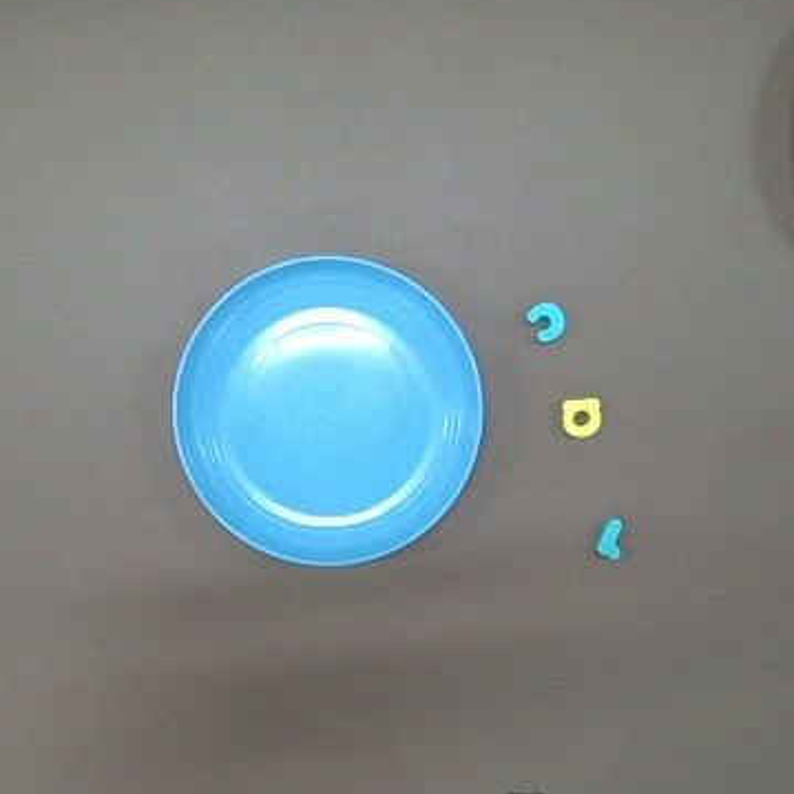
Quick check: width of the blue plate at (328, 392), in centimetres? about 19.6 cm
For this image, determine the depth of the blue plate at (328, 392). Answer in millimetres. about 561 mm
